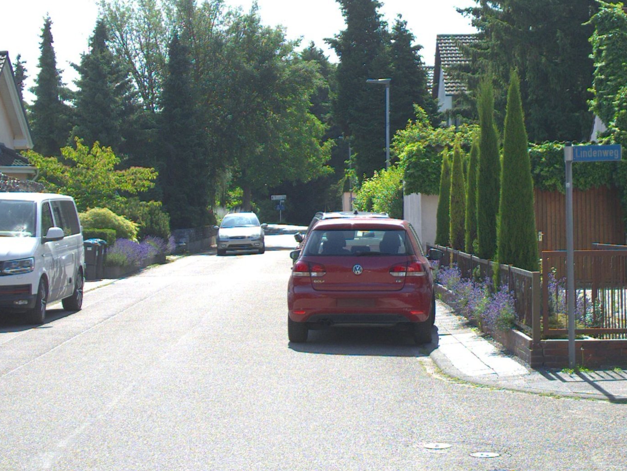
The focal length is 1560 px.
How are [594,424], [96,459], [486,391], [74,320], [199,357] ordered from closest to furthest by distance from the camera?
[96,459]
[594,424]
[486,391]
[199,357]
[74,320]

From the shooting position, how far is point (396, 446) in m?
10.6

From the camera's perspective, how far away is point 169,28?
67.5 m

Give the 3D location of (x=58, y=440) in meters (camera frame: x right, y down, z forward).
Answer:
(-1.78, 1.42, 10.90)

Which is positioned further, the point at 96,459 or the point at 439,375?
the point at 439,375

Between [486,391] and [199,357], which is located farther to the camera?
[199,357]

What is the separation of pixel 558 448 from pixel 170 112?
2153 inches

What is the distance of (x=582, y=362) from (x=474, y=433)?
418cm

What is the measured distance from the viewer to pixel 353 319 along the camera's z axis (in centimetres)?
1816

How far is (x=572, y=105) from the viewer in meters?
55.5

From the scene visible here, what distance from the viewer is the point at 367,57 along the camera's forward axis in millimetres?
68790

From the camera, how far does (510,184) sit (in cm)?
1998

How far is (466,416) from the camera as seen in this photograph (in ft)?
39.6

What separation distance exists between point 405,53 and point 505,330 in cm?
5244

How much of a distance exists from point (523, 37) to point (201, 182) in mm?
16306

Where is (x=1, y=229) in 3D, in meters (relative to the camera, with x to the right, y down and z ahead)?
(-4.85, -0.09, 24.22)

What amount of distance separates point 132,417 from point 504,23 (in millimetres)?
55923

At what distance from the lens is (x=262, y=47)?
225ft

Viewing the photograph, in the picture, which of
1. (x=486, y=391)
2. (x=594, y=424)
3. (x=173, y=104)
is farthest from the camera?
(x=173, y=104)

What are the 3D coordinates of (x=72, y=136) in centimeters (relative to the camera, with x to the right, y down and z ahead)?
(-937, -383, 6069)

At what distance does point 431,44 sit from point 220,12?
371 inches

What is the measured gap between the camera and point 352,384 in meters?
14.4
